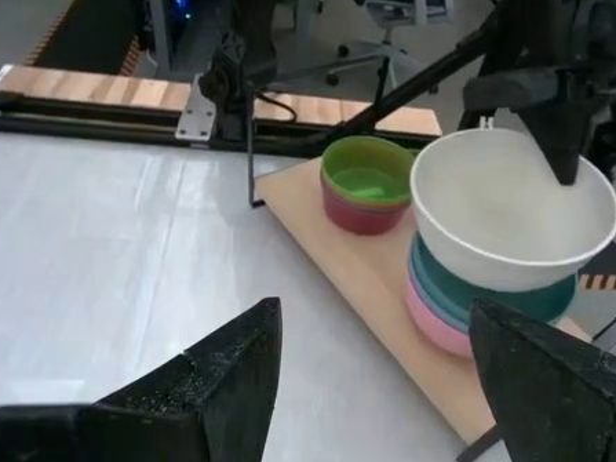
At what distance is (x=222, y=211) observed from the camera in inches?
24.61

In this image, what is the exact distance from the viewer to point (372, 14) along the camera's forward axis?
2619 millimetres

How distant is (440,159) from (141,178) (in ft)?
1.474

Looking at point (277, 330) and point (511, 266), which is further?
point (511, 266)

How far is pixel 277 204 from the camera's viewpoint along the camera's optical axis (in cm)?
58.4

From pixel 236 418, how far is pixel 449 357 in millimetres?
412

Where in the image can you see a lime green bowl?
[365,167]

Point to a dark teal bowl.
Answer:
(496,294)

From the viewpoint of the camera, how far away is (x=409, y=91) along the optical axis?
0.649 m

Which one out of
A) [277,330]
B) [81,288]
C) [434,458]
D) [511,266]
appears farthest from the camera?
[81,288]

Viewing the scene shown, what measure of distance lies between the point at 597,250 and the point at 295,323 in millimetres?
317

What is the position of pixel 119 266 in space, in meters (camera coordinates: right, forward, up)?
(-0.223, 0.541, -0.043)

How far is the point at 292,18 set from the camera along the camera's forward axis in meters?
3.255

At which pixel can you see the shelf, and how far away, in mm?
(346, 257), 532 mm

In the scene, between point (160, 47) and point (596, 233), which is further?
point (160, 47)

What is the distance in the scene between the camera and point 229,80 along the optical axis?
60.5 cm

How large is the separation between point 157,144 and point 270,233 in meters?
0.251

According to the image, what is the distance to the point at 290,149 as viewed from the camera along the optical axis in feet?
2.322

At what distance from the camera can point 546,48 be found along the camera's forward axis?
32.1cm

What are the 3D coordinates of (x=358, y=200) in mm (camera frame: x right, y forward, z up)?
(59, 509, 34)
